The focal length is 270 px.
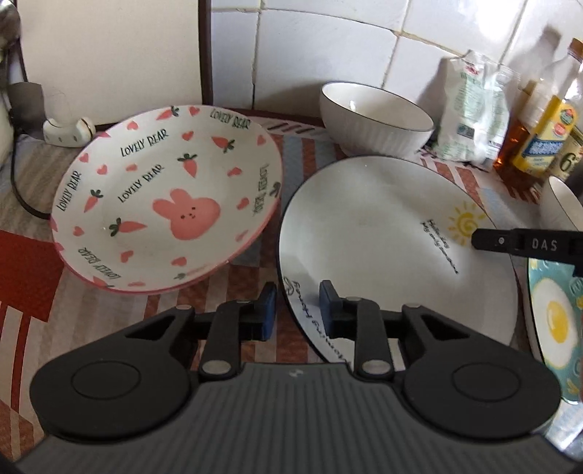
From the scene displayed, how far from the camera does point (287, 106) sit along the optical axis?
12.29 inches

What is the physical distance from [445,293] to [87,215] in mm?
302

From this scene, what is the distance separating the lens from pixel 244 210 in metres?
0.201

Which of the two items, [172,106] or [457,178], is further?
[457,178]

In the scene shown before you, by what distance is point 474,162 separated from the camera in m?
0.298

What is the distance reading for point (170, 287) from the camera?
138mm

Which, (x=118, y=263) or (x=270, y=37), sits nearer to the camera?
(x=118, y=263)

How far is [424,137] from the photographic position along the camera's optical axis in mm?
215

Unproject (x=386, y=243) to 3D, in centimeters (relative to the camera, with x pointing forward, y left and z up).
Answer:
(20.9, -7.4, -1.4)

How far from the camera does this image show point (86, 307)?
5.87 inches

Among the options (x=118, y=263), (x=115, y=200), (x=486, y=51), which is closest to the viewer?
(x=118, y=263)

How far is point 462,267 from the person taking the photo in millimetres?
199

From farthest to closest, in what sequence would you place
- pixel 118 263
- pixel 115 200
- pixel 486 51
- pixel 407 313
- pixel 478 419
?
1. pixel 486 51
2. pixel 115 200
3. pixel 118 263
4. pixel 407 313
5. pixel 478 419

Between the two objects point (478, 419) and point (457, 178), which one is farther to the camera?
point (457, 178)

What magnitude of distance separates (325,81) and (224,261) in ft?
0.797

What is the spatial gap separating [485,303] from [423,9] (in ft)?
0.973

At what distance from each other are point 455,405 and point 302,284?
0.401 ft

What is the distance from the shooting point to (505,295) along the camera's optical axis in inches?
6.35

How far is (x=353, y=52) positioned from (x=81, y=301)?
351 millimetres

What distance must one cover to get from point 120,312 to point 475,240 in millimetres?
287

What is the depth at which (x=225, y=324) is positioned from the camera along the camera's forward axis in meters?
0.082

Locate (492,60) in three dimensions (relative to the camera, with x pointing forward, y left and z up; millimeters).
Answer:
(228, -254, 210)

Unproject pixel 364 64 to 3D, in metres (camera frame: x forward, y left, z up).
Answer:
(0.265, -0.081, 0.183)
